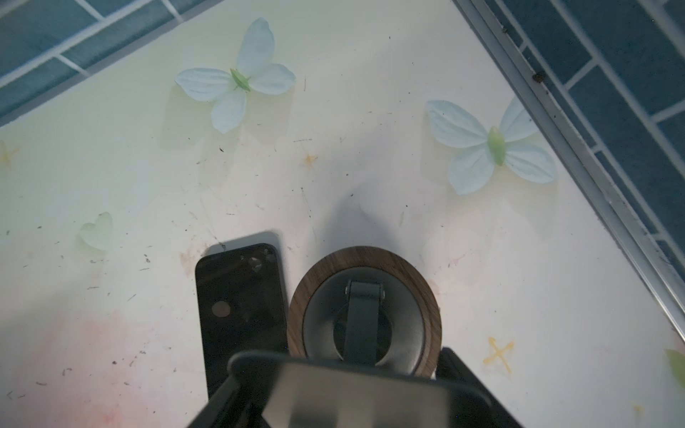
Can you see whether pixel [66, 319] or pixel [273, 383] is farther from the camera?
Pixel [66, 319]
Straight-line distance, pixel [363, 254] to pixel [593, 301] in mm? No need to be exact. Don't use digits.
One hundred eighty-seven millimetres
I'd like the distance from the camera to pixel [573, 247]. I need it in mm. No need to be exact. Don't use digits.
One hundred ninety millimetres
